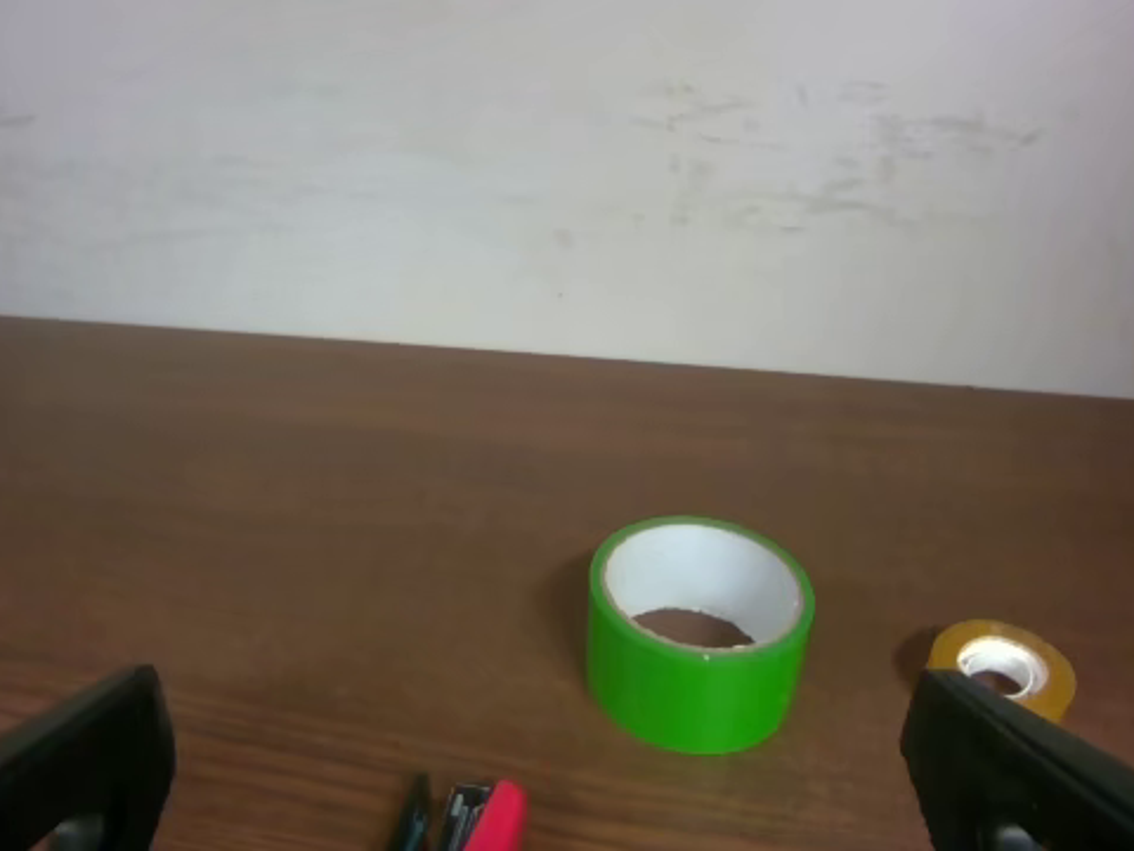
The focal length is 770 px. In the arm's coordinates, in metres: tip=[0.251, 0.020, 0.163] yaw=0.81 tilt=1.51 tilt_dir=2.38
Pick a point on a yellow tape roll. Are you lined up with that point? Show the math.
Yellow tape roll: at (983, 646)
Going straight down, the gripper lands: below the picture
Error right in the picture ≈ 0.188 m
Error up in the picture ≈ 0.176 m
Picture right, in the arm's axes = (cos(yaw), sin(yaw)) = (cos(0.81), sin(0.81)) = (0.689, 0.724)
Picture up, in the arm's axes = (-sin(yaw), cos(yaw)) = (-0.724, 0.689)
Move = error right × picture right + error up × picture up = 0.188 × (0.689, 0.724) + 0.176 × (-0.724, 0.689) = (0.002, 0.257) m
Goal = tip + move = (0.251, 0.020) + (0.002, 0.257) = (0.253, 0.277) m
Distance to move = √(0.002² + 0.257²) = 0.257 m
Lined up (within 0.02 m)? 0.257 ≥ 0.02, so no
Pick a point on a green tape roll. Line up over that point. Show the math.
Green tape roll: at (700, 698)
Going straight down, the gripper lands: below the picture
Error right in the picture ≈ 0.058 m
Error up in the picture ≈ 0.134 m
Picture right, in the arm's axes = (cos(yaw), sin(yaw)) = (cos(0.81), sin(0.81)) = (0.689, 0.724)
Picture up, in the arm's axes = (-sin(yaw), cos(yaw)) = (-0.724, 0.689)
Move = error right × picture right + error up × picture up = 0.058 × (0.689, 0.724) + 0.134 × (-0.724, 0.689) = (-0.057, 0.134) m
Goal = tip + move = (0.251, 0.020) + (-0.057, 0.134) = (0.194, 0.154) m
Distance to move = √((-0.057)² + 0.134²) = 0.146 m
Lined up already (within 0.02 m)? 0.146 ≥ 0.02, so no
